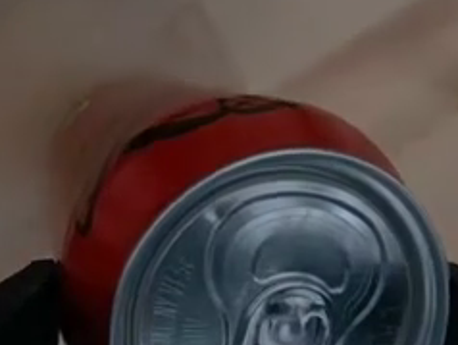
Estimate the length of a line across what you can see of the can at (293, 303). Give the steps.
Actual size ≈ 6.3 cm
Opposite edges: (63, 246), (440, 340)
Apparent size = √((440 − 63)² + (340 − 246)²) = 389 px
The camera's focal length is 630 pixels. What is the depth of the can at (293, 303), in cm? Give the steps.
Depth = focal length × actual size / apparent size = 630 × 6.3 / 389 = 10.2 cm
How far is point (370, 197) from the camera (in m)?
0.094
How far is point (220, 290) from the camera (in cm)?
9.4
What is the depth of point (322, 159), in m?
0.091
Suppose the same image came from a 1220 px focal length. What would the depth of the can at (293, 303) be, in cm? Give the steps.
Depth = focal length × actual size / apparent size = 1220 × 6.3 / 389 = 19.8 cm
